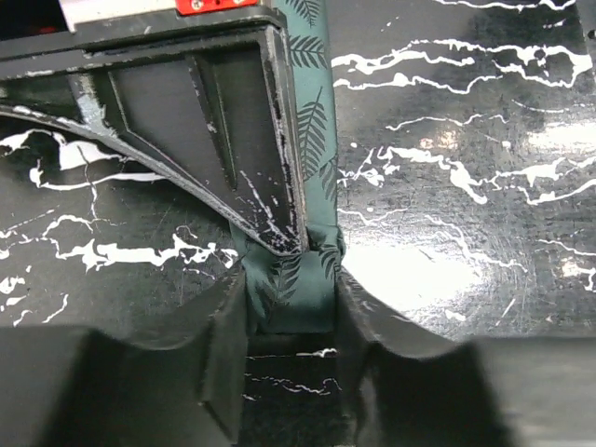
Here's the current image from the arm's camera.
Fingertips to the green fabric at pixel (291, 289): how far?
18 mm
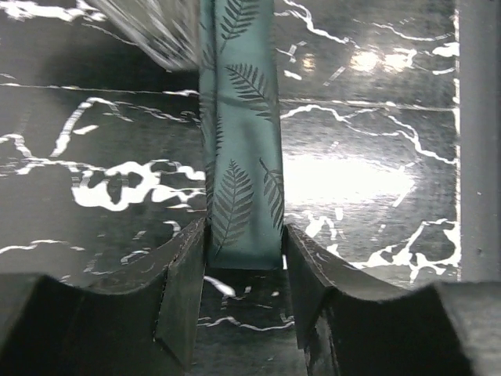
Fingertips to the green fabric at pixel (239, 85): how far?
69 mm
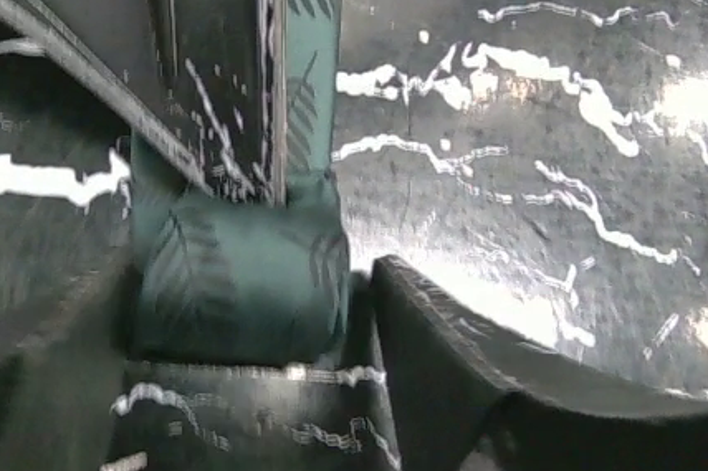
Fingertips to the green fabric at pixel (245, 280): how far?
27 mm
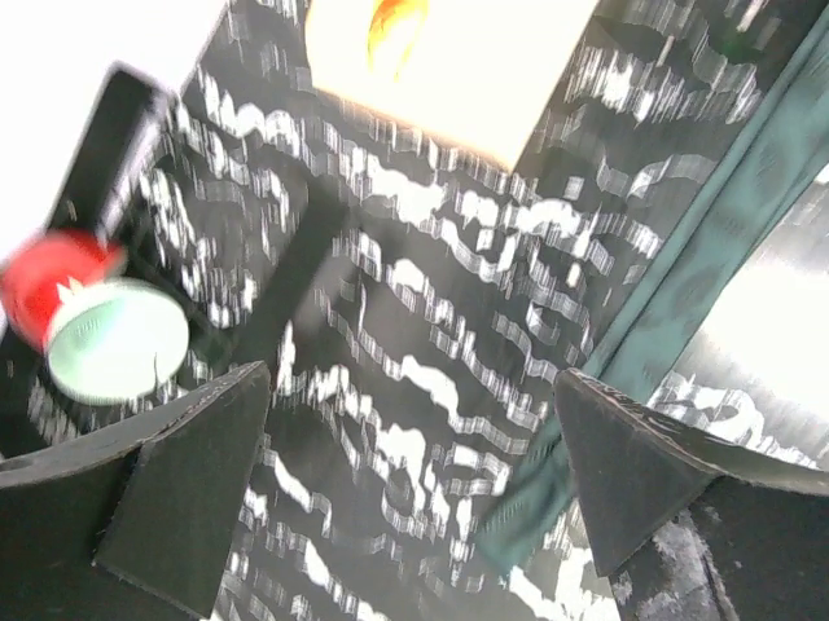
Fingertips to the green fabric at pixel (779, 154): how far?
278 mm
